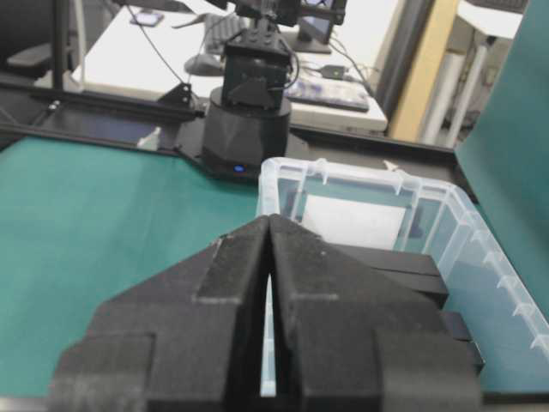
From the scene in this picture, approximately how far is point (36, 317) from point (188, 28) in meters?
1.029

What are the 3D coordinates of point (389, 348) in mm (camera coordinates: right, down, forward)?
(17, 19, 79)

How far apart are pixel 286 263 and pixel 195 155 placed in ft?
2.064

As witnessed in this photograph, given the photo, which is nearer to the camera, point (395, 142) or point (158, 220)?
point (158, 220)

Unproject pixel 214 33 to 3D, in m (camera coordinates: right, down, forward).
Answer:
(-0.120, -0.387, 1.199)

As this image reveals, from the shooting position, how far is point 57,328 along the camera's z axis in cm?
48.6

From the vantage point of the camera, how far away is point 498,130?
0.786 m

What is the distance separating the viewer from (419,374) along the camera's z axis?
3.06 inches

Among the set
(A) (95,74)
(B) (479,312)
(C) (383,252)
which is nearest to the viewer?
(B) (479,312)

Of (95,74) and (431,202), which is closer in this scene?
(431,202)

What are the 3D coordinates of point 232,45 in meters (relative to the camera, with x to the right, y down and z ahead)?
(-0.049, -0.210, 0.699)

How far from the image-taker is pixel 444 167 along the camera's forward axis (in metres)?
0.875

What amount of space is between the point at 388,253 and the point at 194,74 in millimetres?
731

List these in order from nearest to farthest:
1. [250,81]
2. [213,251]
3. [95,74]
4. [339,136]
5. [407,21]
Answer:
[213,251] < [250,81] < [339,136] < [95,74] < [407,21]

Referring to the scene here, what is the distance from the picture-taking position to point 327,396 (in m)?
0.073

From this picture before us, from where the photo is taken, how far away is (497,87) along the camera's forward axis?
813 millimetres

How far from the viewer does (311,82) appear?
3.706 ft

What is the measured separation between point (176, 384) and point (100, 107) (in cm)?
81.5

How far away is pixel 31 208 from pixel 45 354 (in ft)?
0.671

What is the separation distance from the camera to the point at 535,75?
71.1 centimetres

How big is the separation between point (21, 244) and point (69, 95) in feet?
1.123

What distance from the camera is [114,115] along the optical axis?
32.46 inches

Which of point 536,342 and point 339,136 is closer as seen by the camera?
point 536,342
